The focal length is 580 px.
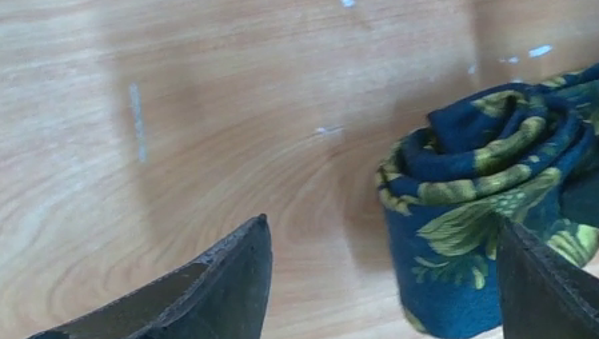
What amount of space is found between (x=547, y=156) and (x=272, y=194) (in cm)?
8.4

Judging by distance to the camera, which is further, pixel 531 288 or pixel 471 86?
pixel 471 86

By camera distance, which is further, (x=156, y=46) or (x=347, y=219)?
(x=347, y=219)

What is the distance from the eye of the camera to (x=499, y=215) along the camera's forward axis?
150 millimetres

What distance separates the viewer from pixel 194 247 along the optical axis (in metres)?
0.185

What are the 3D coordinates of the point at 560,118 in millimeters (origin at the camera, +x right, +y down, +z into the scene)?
(79, -16, 164)

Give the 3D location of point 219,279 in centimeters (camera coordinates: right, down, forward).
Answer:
(-1.3, 1.9, 10.4)

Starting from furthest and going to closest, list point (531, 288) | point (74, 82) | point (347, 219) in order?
point (347, 219) > point (74, 82) > point (531, 288)

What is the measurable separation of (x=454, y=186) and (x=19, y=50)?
0.121 metres

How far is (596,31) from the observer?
19.2 centimetres

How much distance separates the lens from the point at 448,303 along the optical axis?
0.521 feet

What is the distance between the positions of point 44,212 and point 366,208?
9.5 cm

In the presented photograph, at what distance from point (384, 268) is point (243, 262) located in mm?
91

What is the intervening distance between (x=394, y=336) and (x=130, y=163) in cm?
10.7

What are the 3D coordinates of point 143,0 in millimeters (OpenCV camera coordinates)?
(-42, -46, 166)

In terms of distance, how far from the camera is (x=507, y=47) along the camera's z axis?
187 millimetres

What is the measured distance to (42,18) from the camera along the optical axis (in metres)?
0.163

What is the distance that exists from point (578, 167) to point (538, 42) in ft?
0.172

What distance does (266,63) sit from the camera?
0.175 m

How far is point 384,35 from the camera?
18.0 centimetres

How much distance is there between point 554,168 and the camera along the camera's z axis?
0.153 metres

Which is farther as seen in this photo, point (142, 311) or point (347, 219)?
point (347, 219)

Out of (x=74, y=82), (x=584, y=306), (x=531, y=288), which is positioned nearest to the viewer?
(x=584, y=306)
